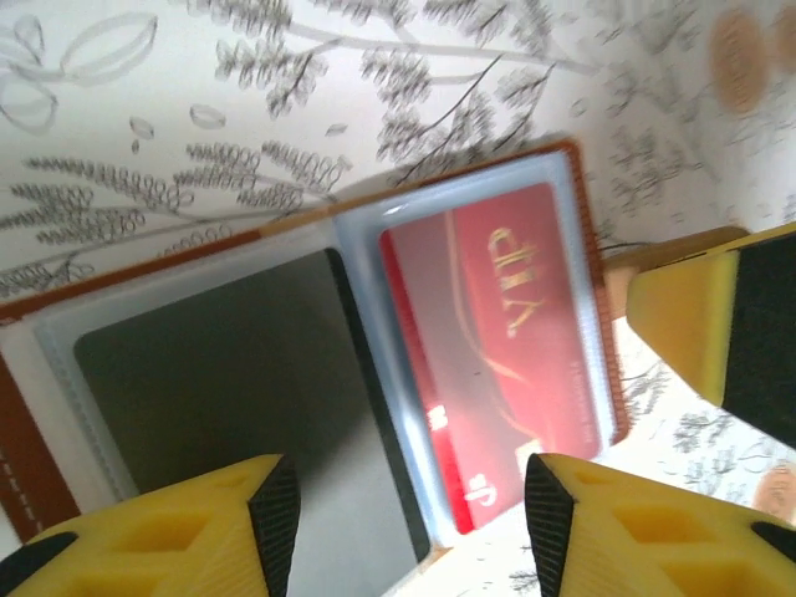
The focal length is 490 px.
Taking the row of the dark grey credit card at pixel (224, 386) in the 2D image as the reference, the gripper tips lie below it.
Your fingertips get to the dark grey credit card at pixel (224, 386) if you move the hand 1.5 inches to the left, 0.6 inches up and 0.4 inches forward.
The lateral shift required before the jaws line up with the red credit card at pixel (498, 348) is 0.9 inches to the right.
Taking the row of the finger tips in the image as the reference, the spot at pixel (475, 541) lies below it.
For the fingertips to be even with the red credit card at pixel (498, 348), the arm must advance 1.7 inches.
